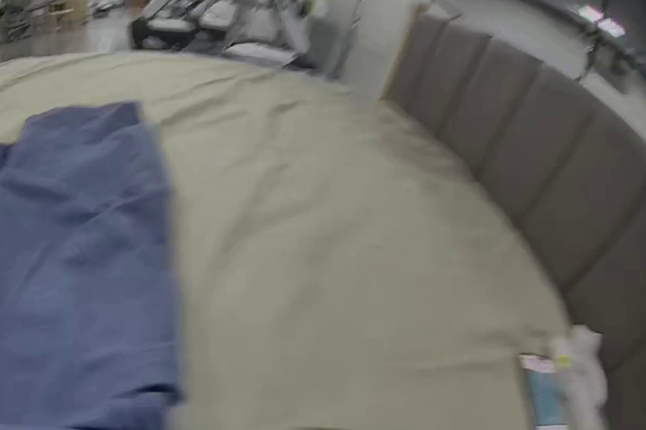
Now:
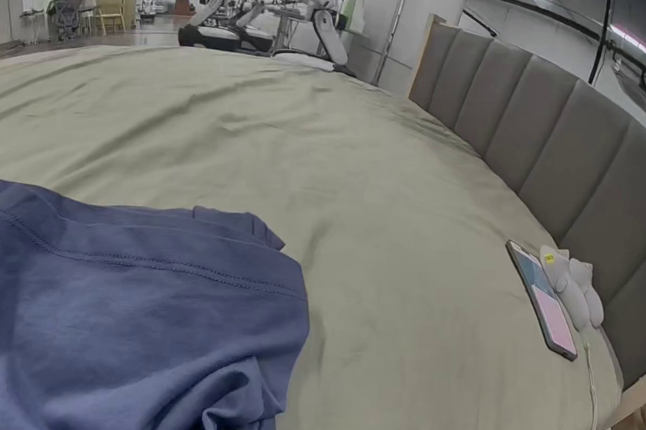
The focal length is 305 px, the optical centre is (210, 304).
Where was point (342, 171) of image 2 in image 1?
[316, 333]
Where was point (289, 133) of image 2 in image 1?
[230, 242]
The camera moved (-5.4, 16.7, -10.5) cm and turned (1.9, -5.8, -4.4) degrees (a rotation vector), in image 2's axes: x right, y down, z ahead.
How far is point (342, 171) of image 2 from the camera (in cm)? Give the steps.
In image 1: (316, 333)
Lens distortion: too large to triangulate
Depth ~ 27.8 cm
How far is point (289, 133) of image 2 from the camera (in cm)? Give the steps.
In image 1: (230, 242)
Lens distortion: too large to triangulate
Depth ~ 31.8 cm
